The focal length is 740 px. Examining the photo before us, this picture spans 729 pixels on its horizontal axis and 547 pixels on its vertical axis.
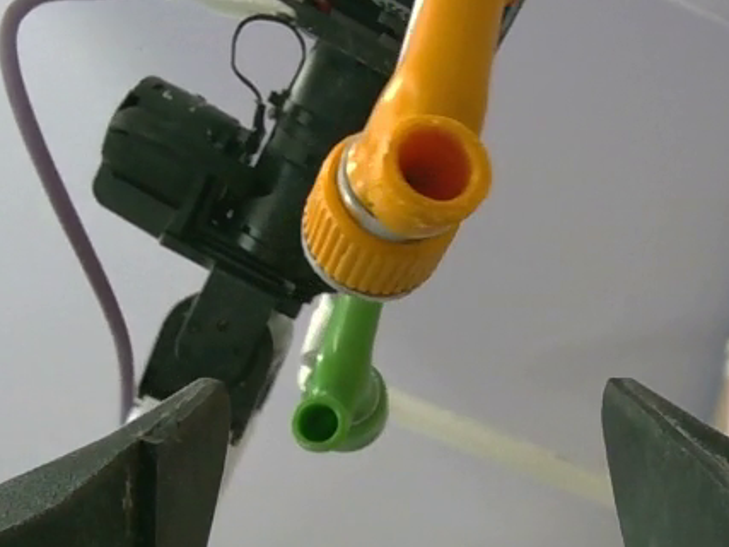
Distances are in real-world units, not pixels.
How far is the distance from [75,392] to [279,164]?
473 millimetres

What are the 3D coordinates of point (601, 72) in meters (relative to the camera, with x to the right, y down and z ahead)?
(0.262, -0.220, 0.809)

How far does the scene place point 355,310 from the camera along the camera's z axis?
11.47 inches

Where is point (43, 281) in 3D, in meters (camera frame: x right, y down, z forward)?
(-0.312, 0.009, 0.751)

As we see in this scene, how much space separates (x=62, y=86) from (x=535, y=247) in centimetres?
50.9

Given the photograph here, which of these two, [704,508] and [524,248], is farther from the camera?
[524,248]

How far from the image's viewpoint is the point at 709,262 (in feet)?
2.550

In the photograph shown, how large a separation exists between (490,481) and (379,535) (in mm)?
124

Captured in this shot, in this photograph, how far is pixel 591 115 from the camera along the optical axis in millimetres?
800

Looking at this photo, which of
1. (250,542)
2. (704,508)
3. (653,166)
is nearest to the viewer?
(704,508)

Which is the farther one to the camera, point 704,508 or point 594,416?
point 594,416

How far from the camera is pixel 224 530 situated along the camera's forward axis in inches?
28.24

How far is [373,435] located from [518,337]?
486mm

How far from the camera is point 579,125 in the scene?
798 millimetres

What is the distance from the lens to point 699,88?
0.810 metres

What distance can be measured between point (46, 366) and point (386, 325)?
332mm

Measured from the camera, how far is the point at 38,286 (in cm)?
75.0

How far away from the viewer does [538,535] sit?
72.5cm

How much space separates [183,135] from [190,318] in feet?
0.281

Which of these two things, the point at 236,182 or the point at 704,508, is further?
the point at 236,182

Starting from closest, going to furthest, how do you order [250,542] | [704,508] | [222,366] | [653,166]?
1. [704,508]
2. [222,366]
3. [250,542]
4. [653,166]

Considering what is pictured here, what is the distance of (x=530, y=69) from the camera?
0.806m

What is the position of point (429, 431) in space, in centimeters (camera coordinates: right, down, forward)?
(5.2, 12.4, 57.2)
